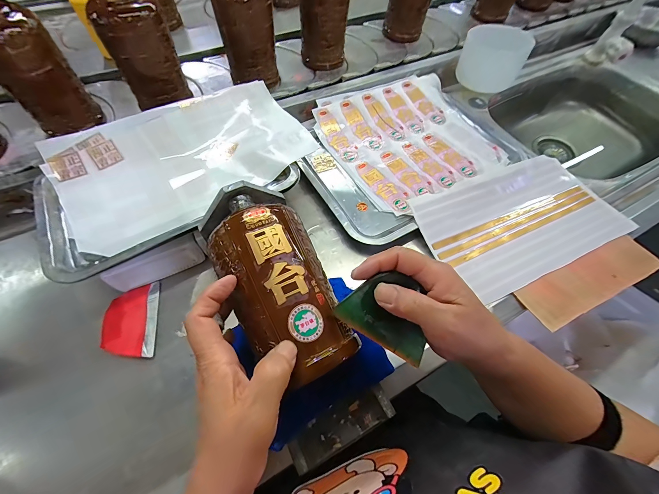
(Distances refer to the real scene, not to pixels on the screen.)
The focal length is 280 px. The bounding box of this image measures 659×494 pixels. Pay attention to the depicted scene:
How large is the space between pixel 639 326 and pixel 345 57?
1.176m

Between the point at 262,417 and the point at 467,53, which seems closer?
the point at 262,417

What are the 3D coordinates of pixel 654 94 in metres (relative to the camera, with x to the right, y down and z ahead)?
(0.812, -0.379, 0.699)

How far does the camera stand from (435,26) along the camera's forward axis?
644 mm

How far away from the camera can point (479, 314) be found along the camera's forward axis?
20.9 cm

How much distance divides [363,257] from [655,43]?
129.5 centimetres

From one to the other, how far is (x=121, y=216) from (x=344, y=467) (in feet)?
1.248

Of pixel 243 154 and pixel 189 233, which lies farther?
pixel 243 154

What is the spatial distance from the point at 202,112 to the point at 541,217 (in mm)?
543

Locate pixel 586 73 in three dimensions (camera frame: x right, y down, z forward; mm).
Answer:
(726, -490, 793)

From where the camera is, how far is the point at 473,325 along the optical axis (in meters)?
0.205

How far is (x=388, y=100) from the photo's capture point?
0.553m

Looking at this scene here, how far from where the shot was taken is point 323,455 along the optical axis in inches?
10.26

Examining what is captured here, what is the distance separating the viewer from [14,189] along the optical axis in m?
0.397

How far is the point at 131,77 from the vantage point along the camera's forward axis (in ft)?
1.396

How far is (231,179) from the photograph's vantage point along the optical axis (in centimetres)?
38.5

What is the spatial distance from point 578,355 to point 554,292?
80.5 cm

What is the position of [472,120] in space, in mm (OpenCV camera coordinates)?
(279, -247, 548)

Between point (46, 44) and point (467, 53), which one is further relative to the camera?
point (467, 53)

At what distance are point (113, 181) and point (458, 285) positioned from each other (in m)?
0.440

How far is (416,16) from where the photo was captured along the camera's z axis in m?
0.624

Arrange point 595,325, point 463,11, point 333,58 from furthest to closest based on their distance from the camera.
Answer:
point 595,325 → point 463,11 → point 333,58

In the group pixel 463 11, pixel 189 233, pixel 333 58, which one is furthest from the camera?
pixel 463 11
